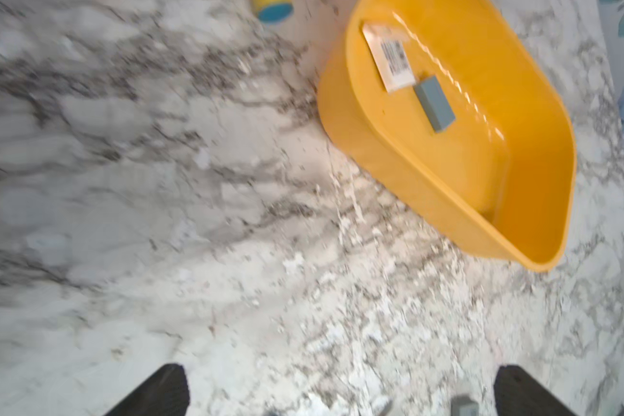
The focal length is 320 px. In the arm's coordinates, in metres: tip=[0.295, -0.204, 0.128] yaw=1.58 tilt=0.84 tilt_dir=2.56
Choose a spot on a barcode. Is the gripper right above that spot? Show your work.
Barcode: pixel (392, 48)
Going straight down, the gripper lands at: (232, 319)
Gap right in the image: about 0.119 m
Gap up in the image: about 0.201 m
Image right, in the arm's axes = (cos(yaw), sin(yaw)) = (cos(1.58), sin(1.58)) = (-0.009, 1.000)
Image up, in the arm's axes = (-sin(yaw), cos(yaw)) = (-1.000, -0.009)
Move = gap right * image right + gap up * image up = 0.119 * (-0.009, 1.000) + 0.201 * (-1.000, -0.009) = (-0.202, 0.117) m
Target = tip + move = (0.295, -0.204) + (-0.202, 0.117) = (0.093, -0.087) m
Distance to move = sqrt((-0.202)^2 + 0.117^2) = 0.233 m
Lined up (within 0.02 m)? 0.233 >= 0.02, so no
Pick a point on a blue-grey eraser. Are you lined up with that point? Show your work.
Blue-grey eraser: pixel (431, 96)
Going straight down, the gripper lands at: (232, 319)
Gap right in the image: about 0.162 m
Gap up in the image: about 0.171 m
Image right, in the arm's axes = (cos(yaw), sin(yaw)) = (cos(1.58), sin(1.58)) = (-0.009, 1.000)
Image up, in the arm's axes = (-sin(yaw), cos(yaw)) = (-1.000, -0.009)
Move = gap right * image right + gap up * image up = 0.162 * (-0.009, 1.000) + 0.171 * (-1.000, -0.009) = (-0.172, 0.160) m
Target = tip + move = (0.295, -0.204) + (-0.172, 0.160) = (0.123, -0.044) m
Distance to move = sqrt((-0.172)^2 + 0.160^2) = 0.235 m
Lined up (within 0.02 m)? 0.235 >= 0.02, so no
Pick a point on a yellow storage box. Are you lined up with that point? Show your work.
Yellow storage box: pixel (485, 176)
Going straight down, the gripper lands at: (232, 319)
Gap right in the image: about 0.248 m
Gap up in the image: about 0.114 m
Image right, in the arm's axes = (cos(yaw), sin(yaw)) = (cos(1.58), sin(1.58)) = (-0.009, 1.000)
Image up, in the arm's axes = (-sin(yaw), cos(yaw)) = (-1.000, -0.009)
Move = gap right * image right + gap up * image up = 0.248 * (-0.009, 1.000) + 0.114 * (-1.000, -0.009) = (-0.116, 0.247) m
Target = tip + move = (0.295, -0.204) + (-0.116, 0.247) = (0.179, 0.043) m
Distance to move = sqrt((-0.116)^2 + 0.247^2) = 0.273 m
Lined up (within 0.02 m)? 0.273 >= 0.02, so no
